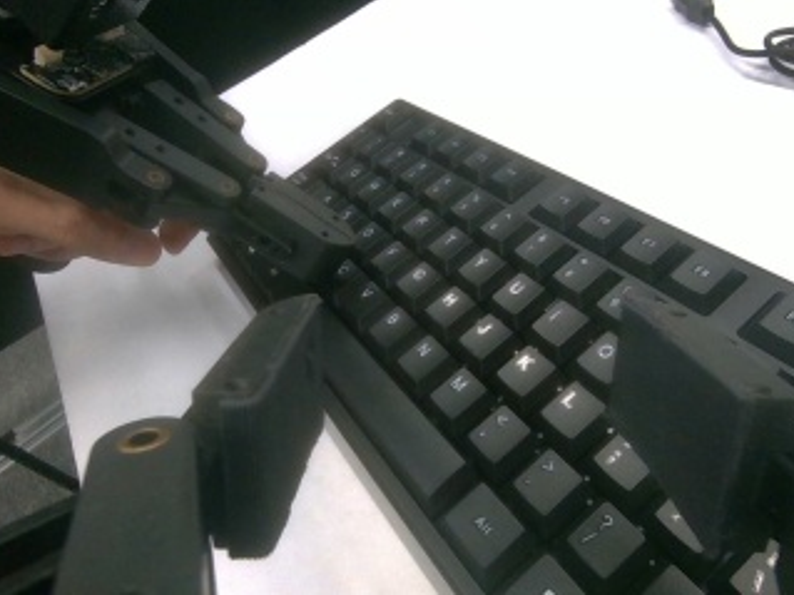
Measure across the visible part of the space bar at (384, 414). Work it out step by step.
True size ≈ 1.7 cm
Edges: (364, 431), (406, 397)
Apparent size = √((406 - 364)² + (431 - 397)²) = 54 px
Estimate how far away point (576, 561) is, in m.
0.13
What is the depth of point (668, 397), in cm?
8.3
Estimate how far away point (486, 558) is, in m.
0.13
